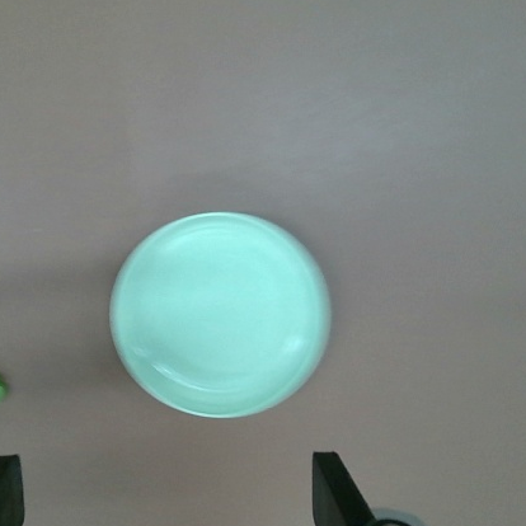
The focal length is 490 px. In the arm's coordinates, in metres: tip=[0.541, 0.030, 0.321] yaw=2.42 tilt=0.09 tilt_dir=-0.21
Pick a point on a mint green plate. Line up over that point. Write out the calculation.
Mint green plate: at (220, 305)
Where the gripper would land: (210, 292)
Error right in the image: about 0.010 m
Error up in the image: about -0.013 m
Image right, in the arm's axes = (cos(yaw), sin(yaw)) = (cos(2.42), sin(2.42)) = (-0.751, 0.661)
Image up, in the arm's axes = (-sin(yaw), cos(yaw)) = (-0.661, -0.751)
Move = error right * image right + error up * image up = 0.010 * (-0.751, 0.661) + (-0.013) * (-0.661, -0.751) = (0.001, 0.016) m
New position = tip + move = (0.541, 0.030) + (0.001, 0.016) = (0.542, 0.046) m
Length of the move = sqrt(0.001^2 + 0.016^2) = 0.016 m
Lined up before the move (within 0.02 m)? 0.016 < 0.02, so yes
